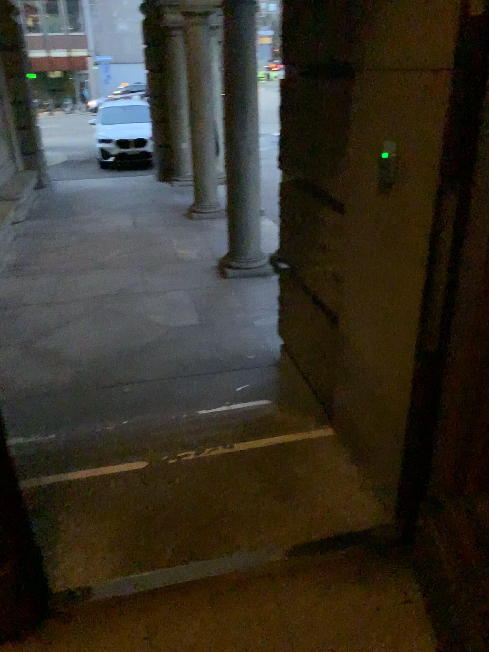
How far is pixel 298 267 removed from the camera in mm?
2764

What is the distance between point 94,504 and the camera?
2041 mm

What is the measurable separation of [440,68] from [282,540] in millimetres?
1526

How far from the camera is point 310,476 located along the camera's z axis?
2145 millimetres

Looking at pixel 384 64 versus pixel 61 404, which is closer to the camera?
pixel 384 64

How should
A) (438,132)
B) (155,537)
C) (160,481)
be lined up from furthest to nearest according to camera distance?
(160,481) → (155,537) → (438,132)

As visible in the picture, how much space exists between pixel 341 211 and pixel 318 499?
1.10m

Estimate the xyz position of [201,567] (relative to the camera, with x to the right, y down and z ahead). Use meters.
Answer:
(-0.14, 0.81, 1.75)

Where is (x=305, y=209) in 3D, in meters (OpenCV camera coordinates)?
(0.30, -0.53, 2.58)

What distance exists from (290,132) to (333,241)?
0.70m

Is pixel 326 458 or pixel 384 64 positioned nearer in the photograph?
pixel 384 64

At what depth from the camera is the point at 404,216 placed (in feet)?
5.25

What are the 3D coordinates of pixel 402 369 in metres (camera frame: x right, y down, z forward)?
(0.51, 0.16, 1.72)

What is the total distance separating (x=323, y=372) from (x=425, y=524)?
41.3 inches

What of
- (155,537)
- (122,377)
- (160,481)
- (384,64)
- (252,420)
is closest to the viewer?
(384,64)

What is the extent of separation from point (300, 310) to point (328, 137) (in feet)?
3.03

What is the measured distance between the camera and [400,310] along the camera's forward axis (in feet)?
5.60

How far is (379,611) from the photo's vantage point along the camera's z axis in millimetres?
1649

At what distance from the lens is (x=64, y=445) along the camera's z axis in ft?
10.5

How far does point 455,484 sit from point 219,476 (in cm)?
103

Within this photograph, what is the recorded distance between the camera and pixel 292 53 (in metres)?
2.51

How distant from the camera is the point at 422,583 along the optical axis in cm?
161

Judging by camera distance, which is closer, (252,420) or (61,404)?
(252,420)
